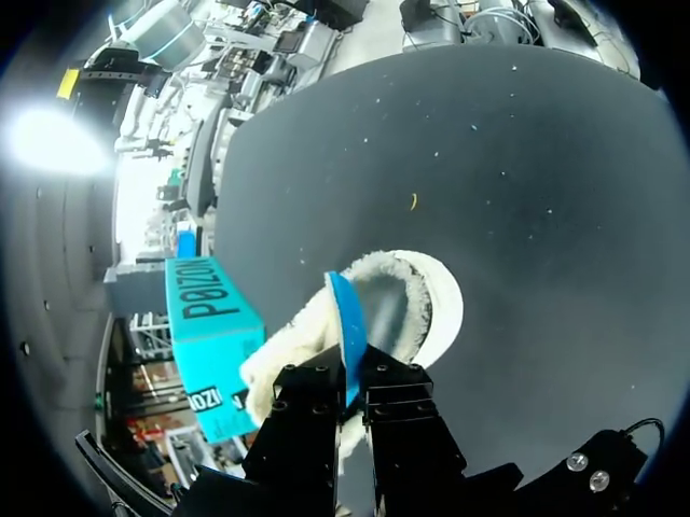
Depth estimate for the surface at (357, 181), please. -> Approx. 0.19 metres
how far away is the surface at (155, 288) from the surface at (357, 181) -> Approx. 1.64 metres
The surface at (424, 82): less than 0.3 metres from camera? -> Yes
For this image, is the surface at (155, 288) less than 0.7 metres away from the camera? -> No
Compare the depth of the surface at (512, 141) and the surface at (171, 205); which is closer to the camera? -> The surface at (512, 141)
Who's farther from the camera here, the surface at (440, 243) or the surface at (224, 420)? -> The surface at (224, 420)
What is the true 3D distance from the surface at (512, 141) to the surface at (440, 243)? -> Approx. 0.09 metres
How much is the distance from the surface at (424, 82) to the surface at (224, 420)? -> Approx. 0.57 metres
